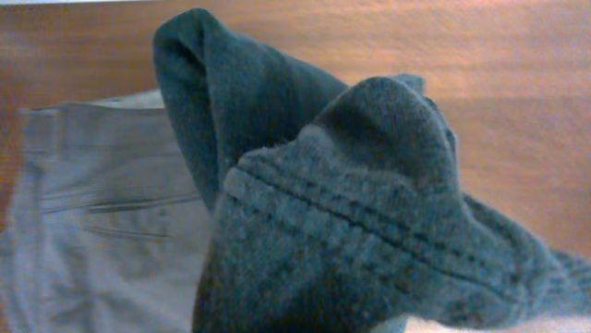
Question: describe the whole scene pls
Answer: A bunched-up dark teal cloth with a stitched seam fills the middle of the view, close to the camera. Behind it on the left is a blurry grey fabric item, and both are seen against a brown wood-grain surface.

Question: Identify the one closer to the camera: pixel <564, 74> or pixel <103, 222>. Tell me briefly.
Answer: It looks like pixel <103, 222> is nearer.

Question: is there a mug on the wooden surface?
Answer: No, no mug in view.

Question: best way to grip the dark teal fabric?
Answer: Pinch a raised fold and lift gently.

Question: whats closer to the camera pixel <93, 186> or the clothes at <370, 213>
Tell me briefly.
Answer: Pretty sure it's the clothes at <370, 213>.

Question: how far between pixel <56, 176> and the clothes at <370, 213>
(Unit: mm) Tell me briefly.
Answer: It comes to 266 mm.

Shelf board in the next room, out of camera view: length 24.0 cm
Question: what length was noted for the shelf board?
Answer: 24.0 cm

